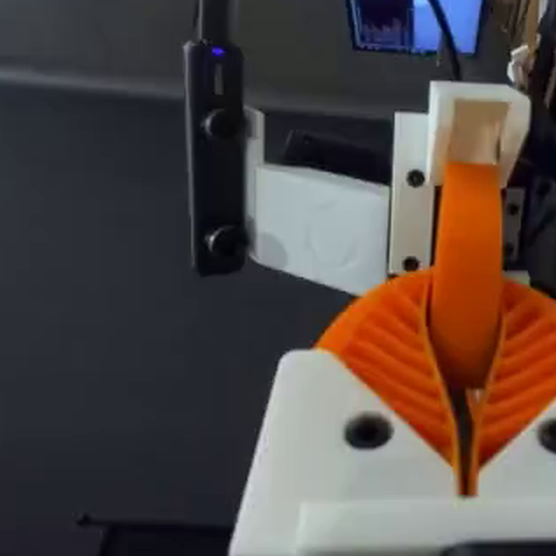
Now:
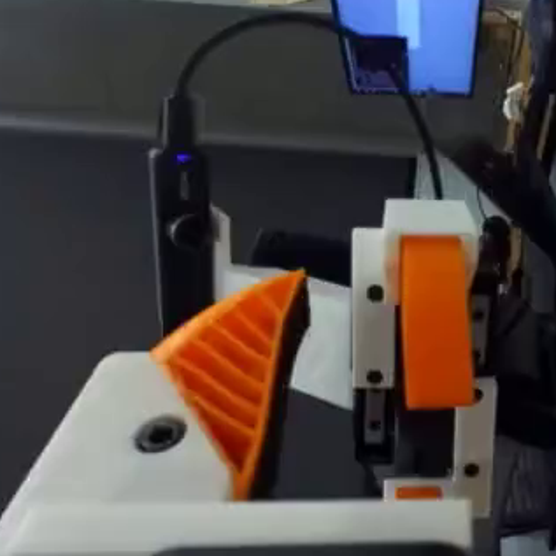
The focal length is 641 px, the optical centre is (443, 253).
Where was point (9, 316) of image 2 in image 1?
[5, 269]
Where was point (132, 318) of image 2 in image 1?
[128, 274]
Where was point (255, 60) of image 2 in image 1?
[254, 18]
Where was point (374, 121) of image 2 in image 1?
[374, 85]
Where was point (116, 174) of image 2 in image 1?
[112, 130]
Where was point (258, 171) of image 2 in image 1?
hidden
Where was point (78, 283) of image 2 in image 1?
[73, 238]
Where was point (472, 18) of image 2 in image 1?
out of view
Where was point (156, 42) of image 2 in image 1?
out of view
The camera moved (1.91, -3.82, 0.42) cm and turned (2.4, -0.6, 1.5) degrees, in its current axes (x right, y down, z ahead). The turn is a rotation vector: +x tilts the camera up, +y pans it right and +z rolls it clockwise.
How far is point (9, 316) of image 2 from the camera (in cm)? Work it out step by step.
In image 1: (5, 269)
Lens distortion: small
Corrected for the turn = (5, 269) rotated by (-2.4, 0.6, -1.5) degrees = (15, 307)
Disparity in y = 307 - 316 = -9 px, too small to triangulate
Depth ≈ 267.0 cm
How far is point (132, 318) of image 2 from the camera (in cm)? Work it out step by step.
In image 1: (128, 274)
Lens distortion: small
Corrected for the turn = (128, 274) rotated by (-2.4, 0.6, -1.5) degrees = (137, 309)
Disparity in y = 309 - 318 = -9 px, too small to triangulate
Depth ≈ 272.7 cm
